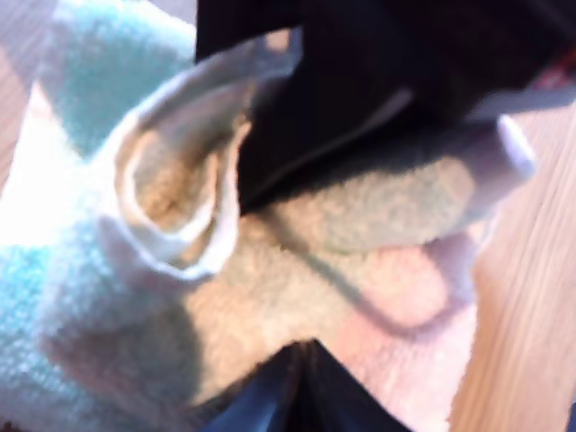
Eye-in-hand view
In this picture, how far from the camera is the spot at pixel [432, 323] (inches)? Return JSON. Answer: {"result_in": 5.5}
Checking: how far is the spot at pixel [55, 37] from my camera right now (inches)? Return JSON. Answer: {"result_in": 5.8}
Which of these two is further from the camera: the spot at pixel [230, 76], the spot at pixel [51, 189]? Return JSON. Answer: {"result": "spot at pixel [51, 189]"}
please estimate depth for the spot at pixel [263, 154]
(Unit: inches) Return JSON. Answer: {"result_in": 4.6}
